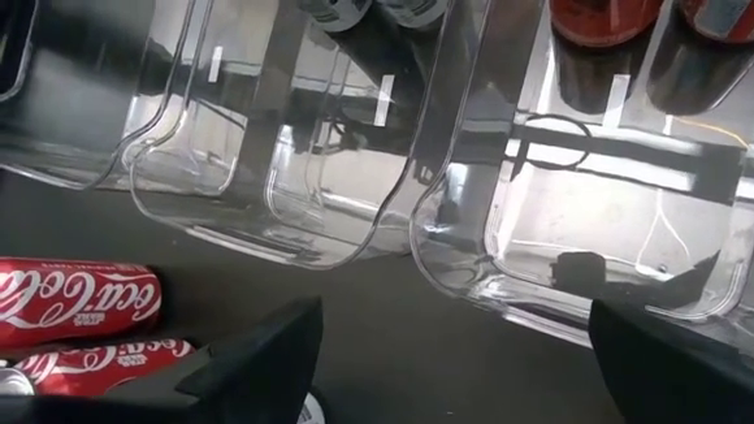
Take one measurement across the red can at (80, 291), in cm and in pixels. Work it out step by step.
Actual size ≈ 5.6 cm
Edge pixels: (80, 262), (80, 336)
Size in the image = 336 - 262 = 74 px
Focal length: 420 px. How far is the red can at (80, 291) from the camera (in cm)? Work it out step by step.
Distance = focal length * actual size / size in the image = 420 * 5.6 / 74 = 31.8 cm
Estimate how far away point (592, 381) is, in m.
0.252
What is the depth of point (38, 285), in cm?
28.7
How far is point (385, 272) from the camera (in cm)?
30.5
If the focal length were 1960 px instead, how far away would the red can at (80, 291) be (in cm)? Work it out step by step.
Distance = focal length * actual size / size in the image = 1960 * 5.6 / 74 = 148.3 cm
